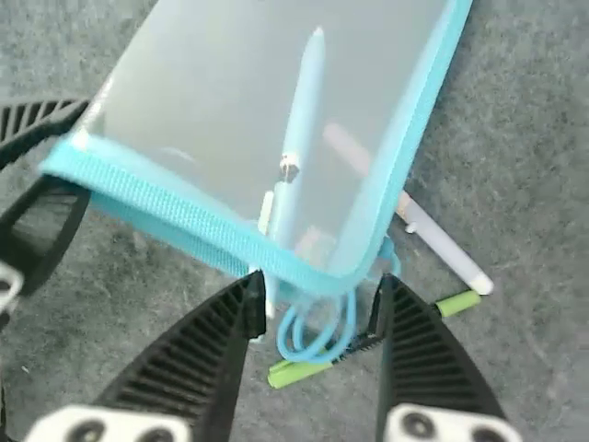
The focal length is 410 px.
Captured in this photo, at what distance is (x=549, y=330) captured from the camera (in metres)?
0.272

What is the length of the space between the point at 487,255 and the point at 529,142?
0.075m

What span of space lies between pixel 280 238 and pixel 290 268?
0.018 metres

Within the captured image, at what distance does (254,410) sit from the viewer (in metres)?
0.273

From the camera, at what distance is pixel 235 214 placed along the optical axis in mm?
179

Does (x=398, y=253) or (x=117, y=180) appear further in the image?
(x=398, y=253)

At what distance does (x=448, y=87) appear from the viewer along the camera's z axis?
0.254 meters

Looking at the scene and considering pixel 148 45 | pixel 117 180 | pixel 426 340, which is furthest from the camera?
pixel 148 45

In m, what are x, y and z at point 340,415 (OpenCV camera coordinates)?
(0.025, 0.128, 0.275)

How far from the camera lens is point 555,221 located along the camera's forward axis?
10.42 inches

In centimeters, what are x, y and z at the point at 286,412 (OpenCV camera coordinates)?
(-1.0, 12.6, 27.4)

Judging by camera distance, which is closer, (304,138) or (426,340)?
(426,340)

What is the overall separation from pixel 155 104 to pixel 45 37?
0.115 metres

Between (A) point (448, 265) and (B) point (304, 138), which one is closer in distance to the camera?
(B) point (304, 138)

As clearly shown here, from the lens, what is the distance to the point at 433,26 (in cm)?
24.4

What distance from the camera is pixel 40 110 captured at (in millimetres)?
162

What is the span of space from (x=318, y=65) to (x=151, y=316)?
181 millimetres

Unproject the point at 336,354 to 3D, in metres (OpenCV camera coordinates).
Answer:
(0.021, 0.084, 0.261)

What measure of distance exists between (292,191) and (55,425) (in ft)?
0.460

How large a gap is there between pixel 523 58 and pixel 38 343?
0.349 m

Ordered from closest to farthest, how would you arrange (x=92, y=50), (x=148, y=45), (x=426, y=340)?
1. (x=426, y=340)
2. (x=148, y=45)
3. (x=92, y=50)

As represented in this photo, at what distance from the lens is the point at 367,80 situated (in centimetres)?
22.4

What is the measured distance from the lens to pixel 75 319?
26.3cm
